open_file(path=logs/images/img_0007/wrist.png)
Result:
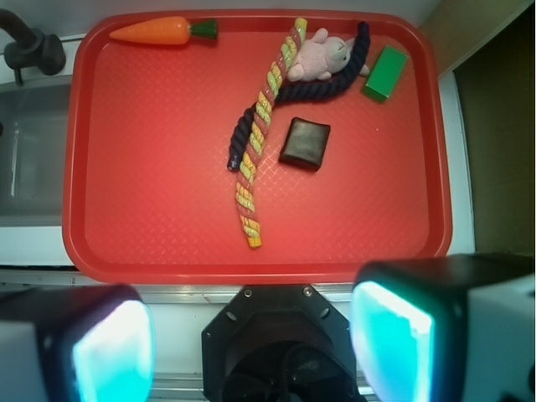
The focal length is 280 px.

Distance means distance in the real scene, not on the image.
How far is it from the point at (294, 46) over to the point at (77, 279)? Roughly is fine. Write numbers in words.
Thirty-six centimetres.
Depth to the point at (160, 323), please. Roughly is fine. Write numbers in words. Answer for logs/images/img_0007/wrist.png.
Thirty centimetres.
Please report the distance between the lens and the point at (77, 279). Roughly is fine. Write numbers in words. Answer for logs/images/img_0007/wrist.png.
Thirty-one centimetres.
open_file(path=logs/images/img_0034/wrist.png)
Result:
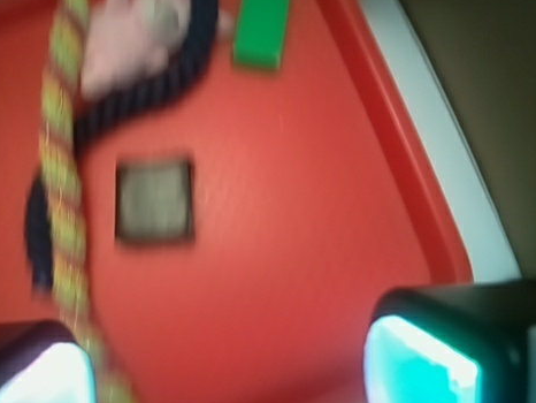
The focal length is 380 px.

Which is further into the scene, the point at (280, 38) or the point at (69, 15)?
The point at (280, 38).
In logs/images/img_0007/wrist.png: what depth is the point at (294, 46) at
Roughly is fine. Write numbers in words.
Thirty centimetres.
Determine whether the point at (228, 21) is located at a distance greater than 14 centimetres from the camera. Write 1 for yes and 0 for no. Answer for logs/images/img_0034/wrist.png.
1
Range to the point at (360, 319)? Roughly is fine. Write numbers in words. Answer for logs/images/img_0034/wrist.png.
Twenty-three centimetres.
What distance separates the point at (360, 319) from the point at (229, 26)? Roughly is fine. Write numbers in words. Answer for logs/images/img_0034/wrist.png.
Twenty-one centimetres.
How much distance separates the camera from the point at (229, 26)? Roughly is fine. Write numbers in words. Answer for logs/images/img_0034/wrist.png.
Twenty-five centimetres.
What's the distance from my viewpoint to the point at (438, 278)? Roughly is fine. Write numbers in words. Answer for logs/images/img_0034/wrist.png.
Twenty-four centimetres.
